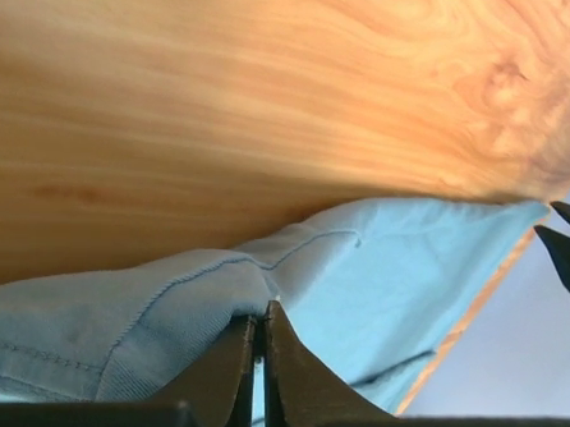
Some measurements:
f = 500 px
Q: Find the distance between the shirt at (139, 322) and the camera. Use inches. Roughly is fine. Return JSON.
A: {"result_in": 5}
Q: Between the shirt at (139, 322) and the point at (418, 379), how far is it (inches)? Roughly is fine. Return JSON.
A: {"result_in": 25}
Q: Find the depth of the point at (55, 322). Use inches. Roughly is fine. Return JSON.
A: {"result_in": 5}
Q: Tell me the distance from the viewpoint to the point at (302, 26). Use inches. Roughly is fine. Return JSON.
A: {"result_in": 8}
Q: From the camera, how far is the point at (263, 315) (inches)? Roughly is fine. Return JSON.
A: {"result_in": 5}
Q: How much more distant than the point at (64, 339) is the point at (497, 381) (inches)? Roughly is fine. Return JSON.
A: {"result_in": 23}
